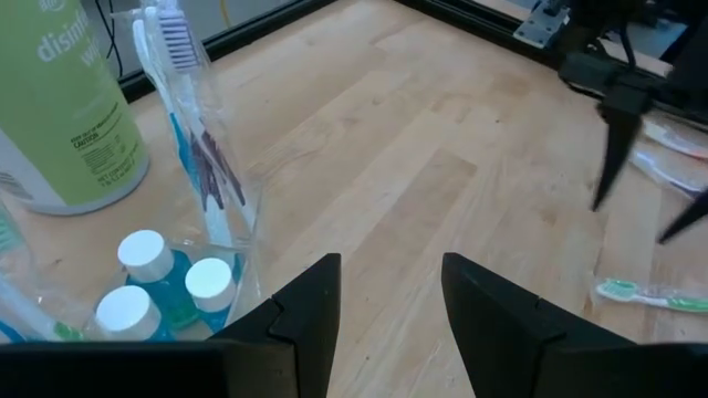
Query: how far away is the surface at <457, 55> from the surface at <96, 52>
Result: 453 millimetres
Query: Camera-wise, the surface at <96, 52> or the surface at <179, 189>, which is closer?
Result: the surface at <96, 52>
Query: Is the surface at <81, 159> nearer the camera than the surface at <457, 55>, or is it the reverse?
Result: the surface at <81, 159>
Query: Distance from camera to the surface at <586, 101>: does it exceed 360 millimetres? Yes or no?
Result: yes
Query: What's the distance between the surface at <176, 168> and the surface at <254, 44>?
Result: 237 millimetres
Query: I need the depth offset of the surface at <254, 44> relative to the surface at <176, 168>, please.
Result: 146 millimetres
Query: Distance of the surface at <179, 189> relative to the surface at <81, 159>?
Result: 80 millimetres
